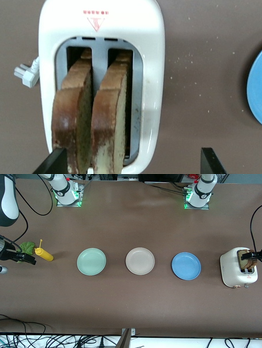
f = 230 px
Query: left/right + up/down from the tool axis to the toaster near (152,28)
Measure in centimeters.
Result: right by 1.4, up by 9.4
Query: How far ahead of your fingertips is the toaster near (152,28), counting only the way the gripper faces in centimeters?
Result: 6.4
